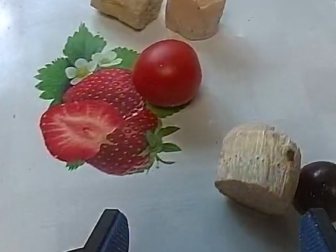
1. What's the red tomato seen at (167, 72)'s width? No need to be exact. Write numbers in words.
three centimetres
2. what is distance between the red tomato seen at (167, 72) and the dark plum seen at (323, 189)
No need to be exact. Write numbers in words.
eight centimetres
3. How far from the camera would you say the red tomato seen at (167, 72) is? No need to be exact. Write numbers in words.
sixteen centimetres
